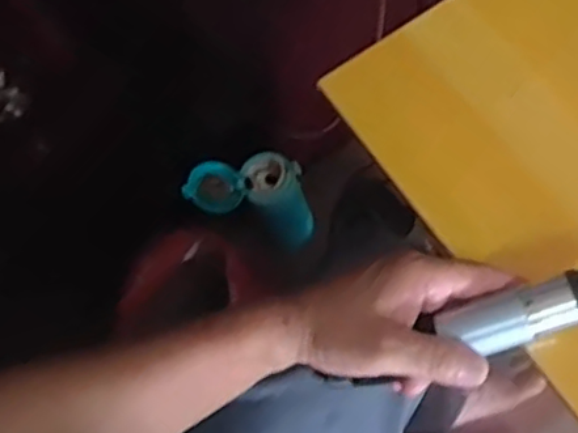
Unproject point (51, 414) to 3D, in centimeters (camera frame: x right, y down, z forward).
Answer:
(-12.6, 10.6, 43.8)

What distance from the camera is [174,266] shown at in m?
0.869

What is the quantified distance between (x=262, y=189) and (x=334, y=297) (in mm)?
428

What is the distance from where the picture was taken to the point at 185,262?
2.925 ft

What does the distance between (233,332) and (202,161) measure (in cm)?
41.3

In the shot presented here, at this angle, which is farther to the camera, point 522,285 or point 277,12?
point 277,12

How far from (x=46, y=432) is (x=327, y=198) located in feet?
2.096

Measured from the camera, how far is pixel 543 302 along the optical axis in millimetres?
434

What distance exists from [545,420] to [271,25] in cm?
55.2

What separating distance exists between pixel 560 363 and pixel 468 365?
105mm

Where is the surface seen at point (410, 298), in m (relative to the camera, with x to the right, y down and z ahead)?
(0.071, 0.048, 0.445)

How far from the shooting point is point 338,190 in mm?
1030

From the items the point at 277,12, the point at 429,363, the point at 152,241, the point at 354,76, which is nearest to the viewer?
the point at 429,363

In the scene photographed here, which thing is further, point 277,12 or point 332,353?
point 277,12

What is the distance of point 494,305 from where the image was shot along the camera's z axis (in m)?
0.443

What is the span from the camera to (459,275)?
0.453m

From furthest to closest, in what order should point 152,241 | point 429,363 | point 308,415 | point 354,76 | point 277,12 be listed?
point 152,241 > point 277,12 > point 354,76 > point 308,415 > point 429,363

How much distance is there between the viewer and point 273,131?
0.889m

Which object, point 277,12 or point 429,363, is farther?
point 277,12

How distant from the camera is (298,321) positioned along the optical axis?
452 millimetres

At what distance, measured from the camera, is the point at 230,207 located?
85.8cm

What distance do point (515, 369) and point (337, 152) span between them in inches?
14.25

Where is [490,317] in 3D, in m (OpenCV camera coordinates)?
(0.117, 0.059, 0.440)
